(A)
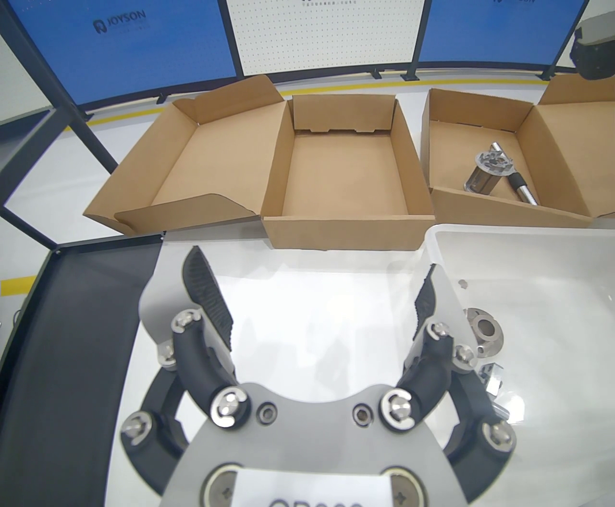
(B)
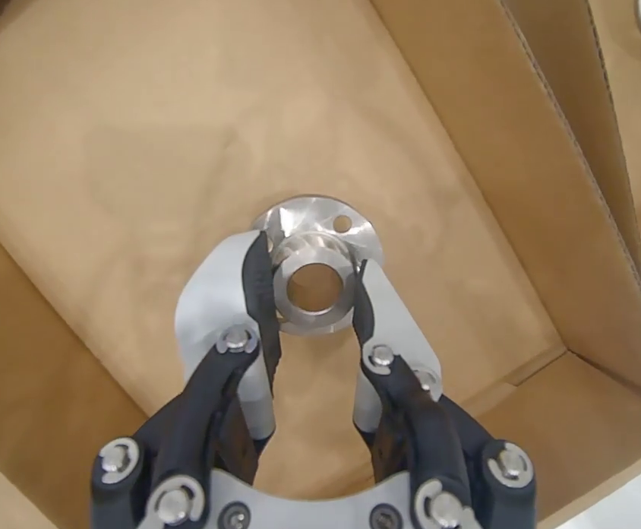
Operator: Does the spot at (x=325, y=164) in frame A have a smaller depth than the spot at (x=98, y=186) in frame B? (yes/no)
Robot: No
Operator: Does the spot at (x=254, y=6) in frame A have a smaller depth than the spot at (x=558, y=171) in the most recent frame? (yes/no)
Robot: No
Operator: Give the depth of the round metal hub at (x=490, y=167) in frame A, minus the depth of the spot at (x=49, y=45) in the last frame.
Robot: 18.7 cm
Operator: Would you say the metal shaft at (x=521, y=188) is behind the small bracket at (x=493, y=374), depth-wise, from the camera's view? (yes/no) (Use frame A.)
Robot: Yes
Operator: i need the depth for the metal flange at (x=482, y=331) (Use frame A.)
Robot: 25.3 cm
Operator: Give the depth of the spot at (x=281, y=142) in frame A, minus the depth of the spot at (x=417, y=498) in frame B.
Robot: 32.4 cm
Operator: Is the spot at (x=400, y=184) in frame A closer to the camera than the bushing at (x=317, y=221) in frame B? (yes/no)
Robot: No
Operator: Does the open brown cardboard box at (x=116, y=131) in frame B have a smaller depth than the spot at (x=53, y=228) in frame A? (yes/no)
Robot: Yes
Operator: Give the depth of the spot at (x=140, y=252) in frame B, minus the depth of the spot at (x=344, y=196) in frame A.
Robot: -21.8 cm
